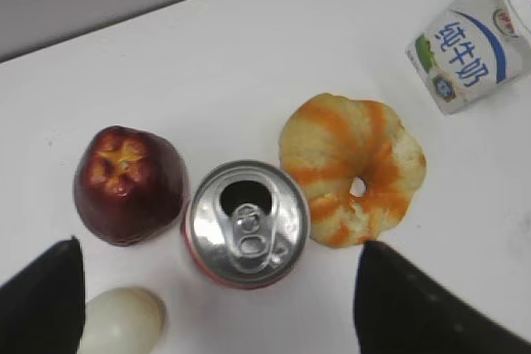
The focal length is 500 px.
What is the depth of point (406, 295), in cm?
9.3
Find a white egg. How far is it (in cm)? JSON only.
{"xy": [121, 329], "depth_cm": 29.2}
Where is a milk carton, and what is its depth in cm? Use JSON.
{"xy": [470, 41], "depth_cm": 33.8}
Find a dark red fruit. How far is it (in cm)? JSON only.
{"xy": [128, 183], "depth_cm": 28.6}
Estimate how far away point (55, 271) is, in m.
0.100
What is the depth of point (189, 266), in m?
0.348
